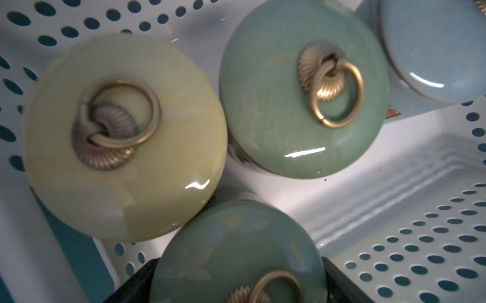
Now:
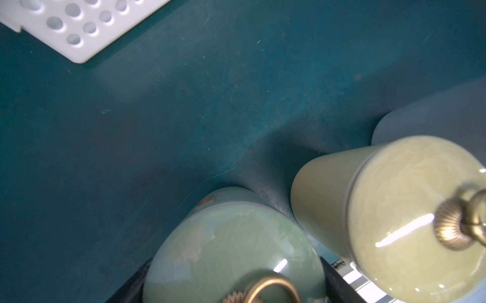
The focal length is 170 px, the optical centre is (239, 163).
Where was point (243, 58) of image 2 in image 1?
out of view
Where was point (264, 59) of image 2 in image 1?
out of view
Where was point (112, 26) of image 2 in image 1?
out of view
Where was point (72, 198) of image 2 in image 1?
out of view
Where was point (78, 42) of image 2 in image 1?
out of view
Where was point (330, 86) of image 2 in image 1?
out of view
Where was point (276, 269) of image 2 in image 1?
moved
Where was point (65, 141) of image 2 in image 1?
out of view
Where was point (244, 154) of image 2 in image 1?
out of view
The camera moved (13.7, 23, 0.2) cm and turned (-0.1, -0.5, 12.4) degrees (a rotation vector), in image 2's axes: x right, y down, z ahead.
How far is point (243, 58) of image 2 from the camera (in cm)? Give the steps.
In image 1: out of view, so can't triangulate
Depth by eye ≈ 16.6 cm
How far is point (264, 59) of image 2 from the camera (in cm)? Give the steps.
In image 1: out of view, so can't triangulate
Depth by eye ≈ 16.8 cm
